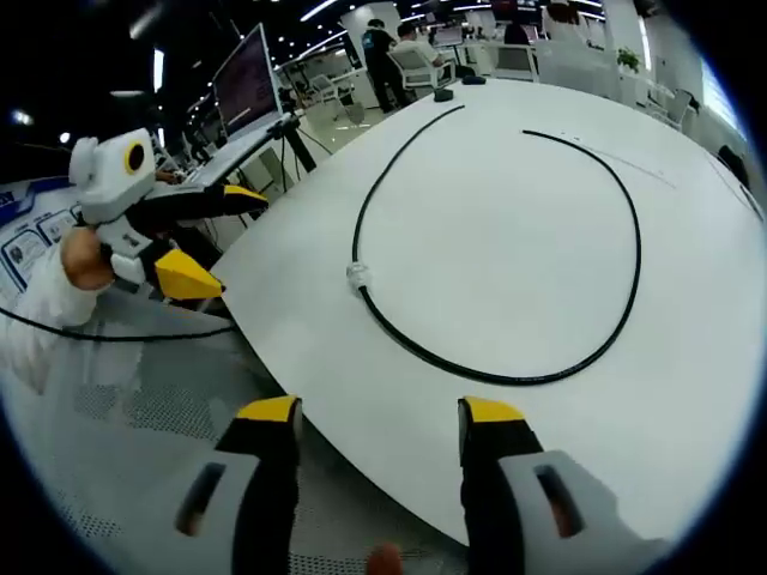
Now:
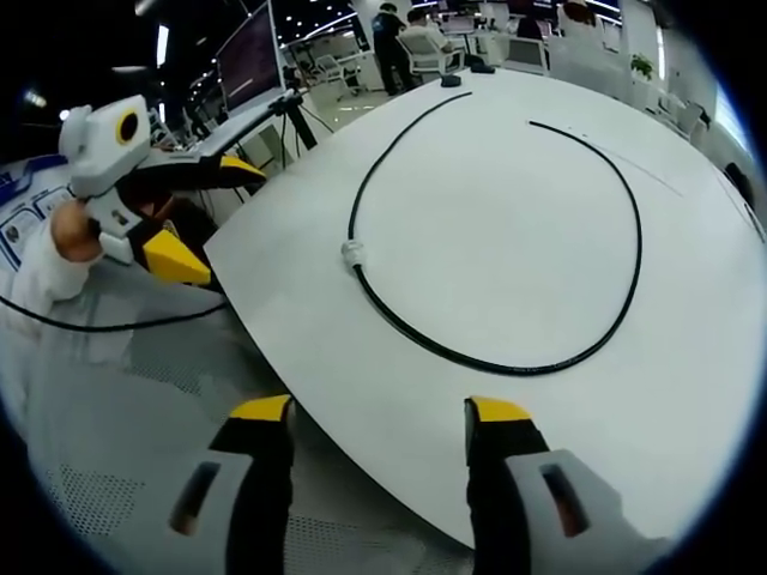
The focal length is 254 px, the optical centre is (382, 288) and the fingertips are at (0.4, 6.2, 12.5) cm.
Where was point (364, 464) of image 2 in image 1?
[373, 476]
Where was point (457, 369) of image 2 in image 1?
[460, 381]
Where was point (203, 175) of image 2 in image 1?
[207, 203]
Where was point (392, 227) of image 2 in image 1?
[394, 247]
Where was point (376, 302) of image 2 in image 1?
[383, 322]
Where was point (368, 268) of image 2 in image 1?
[374, 290]
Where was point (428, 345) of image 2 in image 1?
[432, 360]
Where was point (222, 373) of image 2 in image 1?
[232, 397]
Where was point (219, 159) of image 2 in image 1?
[223, 188]
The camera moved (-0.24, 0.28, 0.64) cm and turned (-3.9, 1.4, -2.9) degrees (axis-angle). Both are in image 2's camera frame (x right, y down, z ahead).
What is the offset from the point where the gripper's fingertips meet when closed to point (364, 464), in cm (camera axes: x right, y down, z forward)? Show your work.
Same point in image 1: (373, 476)
Lens distortion: too large to triangulate
Depth by eye ~ 15.9 cm
Right of the camera ~ -1.4 cm
Down from the camera ~ 13.4 cm
From the fingertips = (right, down, depth) - fingertips = (-1.4, 13.4, 15.9) - (0.4, 6.2, 12.5) = (-1.8, 7.2, 3.4) cm
Between the fingers? no
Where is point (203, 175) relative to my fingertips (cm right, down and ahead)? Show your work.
Same point in image 1: (207, 203)
Lens distortion: too large to triangulate
Depth by eye ~ 17.2 cm
Right of the camera ~ -16.5 cm
Down from the camera ~ -10.4 cm
From the fingertips = (right, down, depth) - fingertips = (-16.5, -10.4, 17.2) - (0.4, 6.2, 12.5) = (-16.9, -16.6, 4.7) cm
Between the fingers? no
